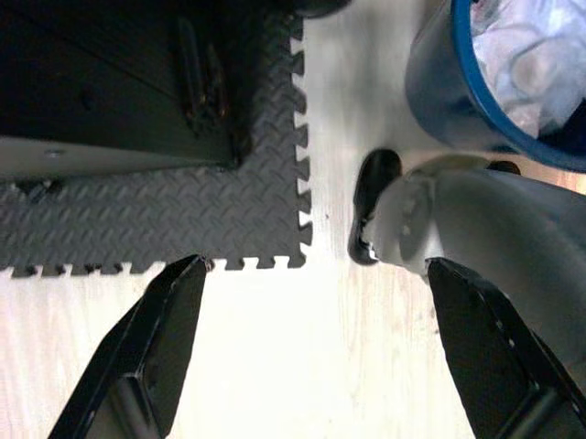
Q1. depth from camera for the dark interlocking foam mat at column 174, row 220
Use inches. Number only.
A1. 23.1

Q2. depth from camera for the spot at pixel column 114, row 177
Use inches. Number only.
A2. 22.9

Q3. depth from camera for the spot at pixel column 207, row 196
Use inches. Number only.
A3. 22.7

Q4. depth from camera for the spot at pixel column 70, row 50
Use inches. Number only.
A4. 6.4

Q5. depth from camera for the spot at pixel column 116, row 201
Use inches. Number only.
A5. 23.2

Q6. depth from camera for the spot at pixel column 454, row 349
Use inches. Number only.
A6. 3.8

